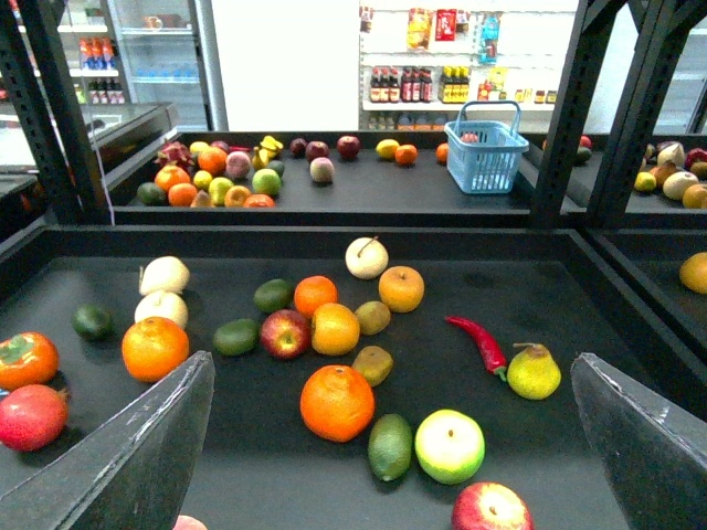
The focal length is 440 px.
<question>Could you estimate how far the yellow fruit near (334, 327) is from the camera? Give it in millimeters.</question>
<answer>716</answer>
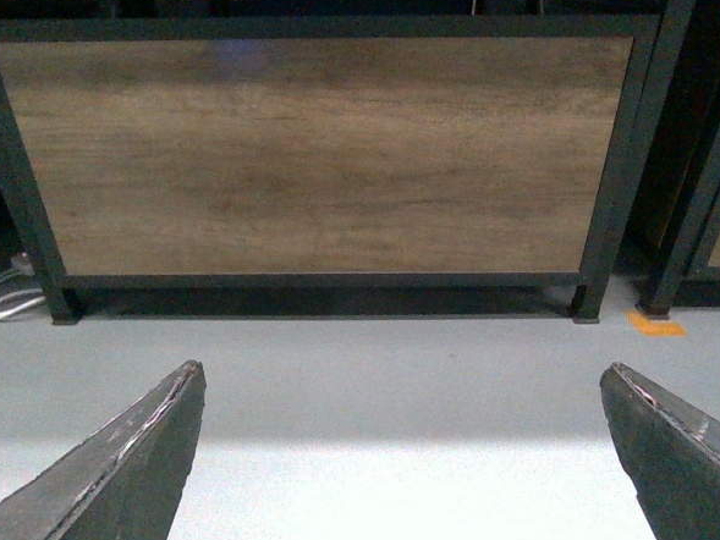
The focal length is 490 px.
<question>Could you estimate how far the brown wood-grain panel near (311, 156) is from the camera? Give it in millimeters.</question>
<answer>787</answer>
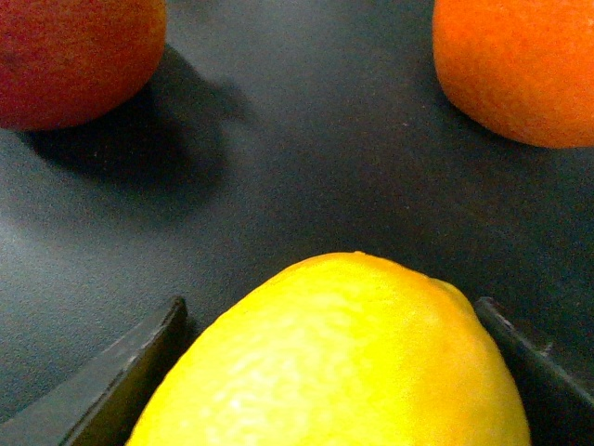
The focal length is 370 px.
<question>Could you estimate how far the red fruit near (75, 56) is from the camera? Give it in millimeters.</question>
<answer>85</answer>
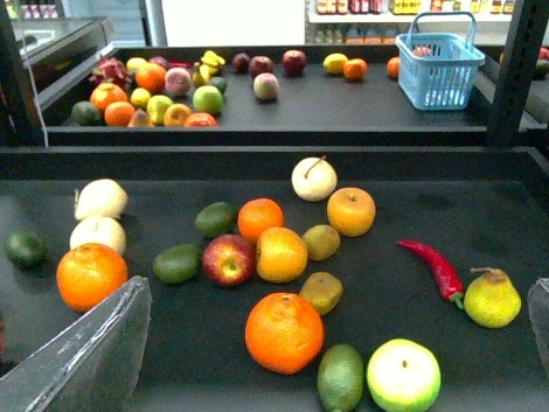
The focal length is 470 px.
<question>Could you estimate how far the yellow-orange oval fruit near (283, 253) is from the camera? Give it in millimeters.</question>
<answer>716</answer>
